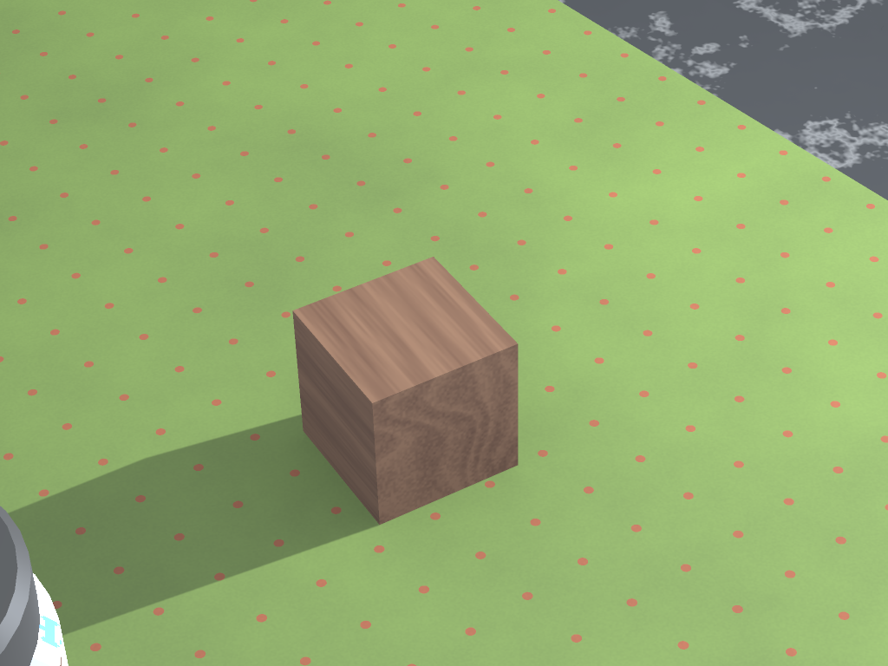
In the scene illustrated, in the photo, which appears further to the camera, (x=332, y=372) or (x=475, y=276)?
(x=475, y=276)

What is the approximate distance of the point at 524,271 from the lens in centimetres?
59.2

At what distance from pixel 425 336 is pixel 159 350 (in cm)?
9.0

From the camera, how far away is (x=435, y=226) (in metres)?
0.61

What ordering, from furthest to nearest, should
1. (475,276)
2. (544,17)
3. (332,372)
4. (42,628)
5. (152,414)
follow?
(544,17) > (475,276) > (152,414) > (332,372) > (42,628)

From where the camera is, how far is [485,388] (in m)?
0.51

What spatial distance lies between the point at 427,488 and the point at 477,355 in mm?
37

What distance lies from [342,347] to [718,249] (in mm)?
133

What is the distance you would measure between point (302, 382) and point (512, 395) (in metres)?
0.05

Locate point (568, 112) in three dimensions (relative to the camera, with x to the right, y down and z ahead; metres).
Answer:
(0.036, -0.065, 0.649)

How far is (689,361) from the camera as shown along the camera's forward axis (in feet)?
1.85

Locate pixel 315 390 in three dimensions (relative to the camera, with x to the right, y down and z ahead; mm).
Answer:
(-31, 14, 527)

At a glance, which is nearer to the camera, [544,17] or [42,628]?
[42,628]

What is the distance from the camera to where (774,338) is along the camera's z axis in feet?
1.86

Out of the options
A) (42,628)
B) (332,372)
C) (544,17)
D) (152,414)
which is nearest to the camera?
(42,628)

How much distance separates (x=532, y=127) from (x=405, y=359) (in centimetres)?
15.5

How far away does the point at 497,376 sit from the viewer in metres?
0.51

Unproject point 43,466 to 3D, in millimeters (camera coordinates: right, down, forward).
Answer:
(-97, 32, 539)

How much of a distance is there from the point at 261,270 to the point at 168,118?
80 millimetres

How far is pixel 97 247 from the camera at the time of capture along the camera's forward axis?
604 millimetres

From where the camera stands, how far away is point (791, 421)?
54.5cm

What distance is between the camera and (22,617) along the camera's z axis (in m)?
0.37

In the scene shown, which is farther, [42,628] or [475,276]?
[475,276]
